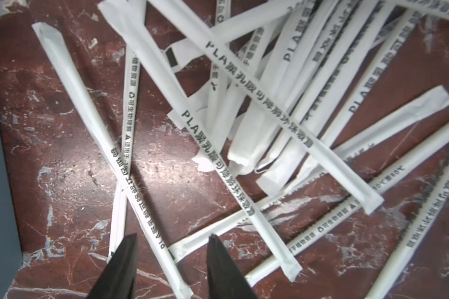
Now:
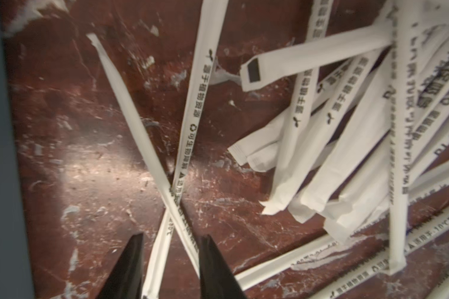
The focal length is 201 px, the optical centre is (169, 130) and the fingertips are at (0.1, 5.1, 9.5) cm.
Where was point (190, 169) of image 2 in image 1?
[138, 134]
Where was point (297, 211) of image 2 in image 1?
[231, 169]
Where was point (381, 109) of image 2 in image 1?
[285, 70]
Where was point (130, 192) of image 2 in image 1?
[90, 154]
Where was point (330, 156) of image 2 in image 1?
[246, 114]
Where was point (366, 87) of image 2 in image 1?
[272, 53]
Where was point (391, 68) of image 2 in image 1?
[289, 34]
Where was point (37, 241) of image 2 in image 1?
[20, 198]
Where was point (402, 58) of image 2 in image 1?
[295, 25]
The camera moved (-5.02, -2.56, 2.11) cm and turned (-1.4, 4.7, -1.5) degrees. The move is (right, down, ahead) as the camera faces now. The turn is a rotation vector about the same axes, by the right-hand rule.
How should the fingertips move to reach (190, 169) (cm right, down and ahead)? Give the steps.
Same point in image 1: (138, 134)
Lens distortion: small
With the camera's turn undone = (138, 134) rotated by (1.4, -4.7, 1.5) degrees = (121, 128)
Shift in x = 121 - 190 = -69 px
Pixels from centre = 121 - 169 = -48 px
Depth = (focal length · move right - pixels from centre · move ahead) / shift = (201 · (-5.02) - (-48) · 2.11) / (-69) = (-1009.02 - (-101.28)) / (-69) = -907.74 / (-69) = 13.2 cm
Right of the camera ≈ 1.4 cm
Down from the camera ≈ 2.4 cm
Offset = (right, down, depth) - fingertips = (1.4, 2.4, 13.2) - (0.1, 5.1, 9.5) = (1.3, -2.7, 3.7) cm
Between the fingers? no
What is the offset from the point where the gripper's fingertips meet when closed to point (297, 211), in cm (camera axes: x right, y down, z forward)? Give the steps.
Same point in image 1: (231, 169)
Lens distortion: small
With the camera's turn undone = (231, 169) rotated by (1.4, -4.7, 1.5) degrees = (212, 165)
Shift in x = 212 - 297 = -85 px
Pixels from centre = 212 - 169 = 43 px
Depth = (focal length · move right - pixels from centre · move ahead) / shift = (201 · (-5.02) - 43 · 2.11) / (-85) = (-1009.02 - 90.73) / (-85) = -1099.75 / (-85) = 12.9 cm
Right of the camera ≈ 8.2 cm
Down from the camera ≈ 4.8 cm
Offset = (right, down, depth) - fingertips = (8.2, 4.8, 12.9) - (0.1, 5.1, 9.5) = (8.1, -0.3, 3.4) cm
Between the fingers? no
